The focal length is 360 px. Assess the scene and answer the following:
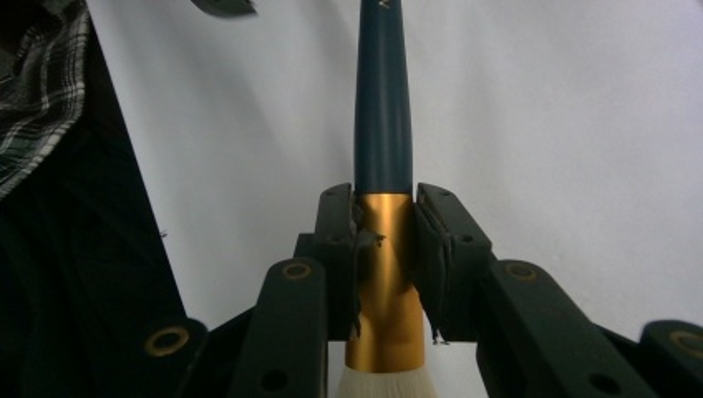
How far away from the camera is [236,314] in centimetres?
17.3

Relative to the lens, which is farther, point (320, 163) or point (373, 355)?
point (320, 163)

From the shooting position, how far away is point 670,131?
0.157m

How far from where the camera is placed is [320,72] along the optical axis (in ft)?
0.594

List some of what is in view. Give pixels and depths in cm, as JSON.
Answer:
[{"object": "brush", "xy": [382, 125], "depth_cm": 9.5}]

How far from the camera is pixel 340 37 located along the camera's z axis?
182 millimetres

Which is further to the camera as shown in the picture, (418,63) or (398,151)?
(418,63)

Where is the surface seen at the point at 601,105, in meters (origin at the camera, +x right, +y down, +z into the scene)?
(0.113, -0.042, 0.162)

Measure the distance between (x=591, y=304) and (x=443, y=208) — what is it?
11.1cm

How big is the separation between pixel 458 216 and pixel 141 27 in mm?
204

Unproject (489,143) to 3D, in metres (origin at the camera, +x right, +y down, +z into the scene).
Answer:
(0.064, -0.025, 0.166)

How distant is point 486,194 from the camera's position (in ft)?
0.538

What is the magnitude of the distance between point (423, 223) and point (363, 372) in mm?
40

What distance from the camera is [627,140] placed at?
0.159 m

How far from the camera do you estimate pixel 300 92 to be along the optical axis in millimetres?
181

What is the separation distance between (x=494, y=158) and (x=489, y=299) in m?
0.111

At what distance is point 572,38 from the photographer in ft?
0.546

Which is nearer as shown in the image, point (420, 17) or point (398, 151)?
point (398, 151)
